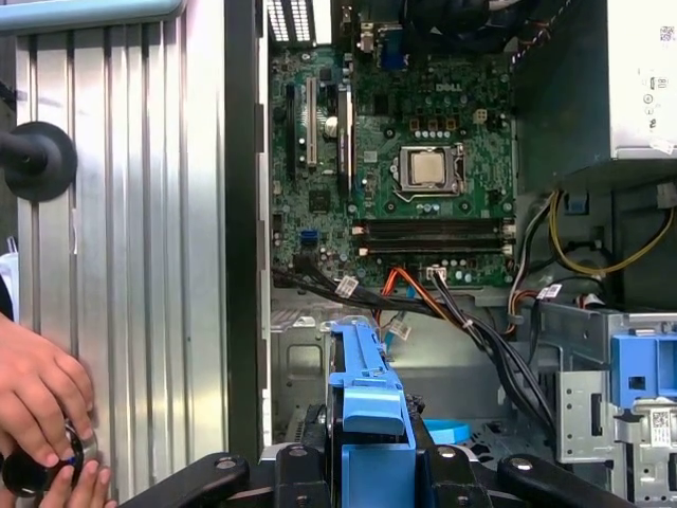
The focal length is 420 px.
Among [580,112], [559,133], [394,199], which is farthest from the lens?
[394,199]

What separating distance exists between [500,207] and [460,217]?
0.138 feet

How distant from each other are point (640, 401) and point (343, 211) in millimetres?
282

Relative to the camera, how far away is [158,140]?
0.44 metres

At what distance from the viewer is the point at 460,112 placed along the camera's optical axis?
42.2cm

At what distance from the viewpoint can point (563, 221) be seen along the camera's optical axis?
0.43 m

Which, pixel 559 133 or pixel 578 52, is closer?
pixel 578 52

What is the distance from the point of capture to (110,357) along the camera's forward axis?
43.7cm

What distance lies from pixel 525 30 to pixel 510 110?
7.7 cm

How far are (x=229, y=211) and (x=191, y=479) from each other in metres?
0.19

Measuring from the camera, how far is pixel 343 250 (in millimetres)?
418

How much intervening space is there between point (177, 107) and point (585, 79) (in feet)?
1.24

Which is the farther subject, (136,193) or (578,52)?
(136,193)

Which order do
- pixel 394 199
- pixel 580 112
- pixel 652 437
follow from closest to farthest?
pixel 652 437 < pixel 580 112 < pixel 394 199

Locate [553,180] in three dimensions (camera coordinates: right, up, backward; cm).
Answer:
(18.7, 6.8, -36.1)

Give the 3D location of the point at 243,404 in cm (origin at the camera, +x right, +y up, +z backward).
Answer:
(-5.9, -9.1, -26.1)

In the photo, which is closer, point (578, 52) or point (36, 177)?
point (578, 52)

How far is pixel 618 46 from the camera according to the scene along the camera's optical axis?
0.28 m

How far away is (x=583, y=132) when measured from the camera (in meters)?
0.31

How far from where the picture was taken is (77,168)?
43.8 centimetres

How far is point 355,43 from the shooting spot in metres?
0.42

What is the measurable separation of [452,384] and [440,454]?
1.142 feet

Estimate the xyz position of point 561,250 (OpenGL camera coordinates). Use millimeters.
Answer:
(229, 9, -428)
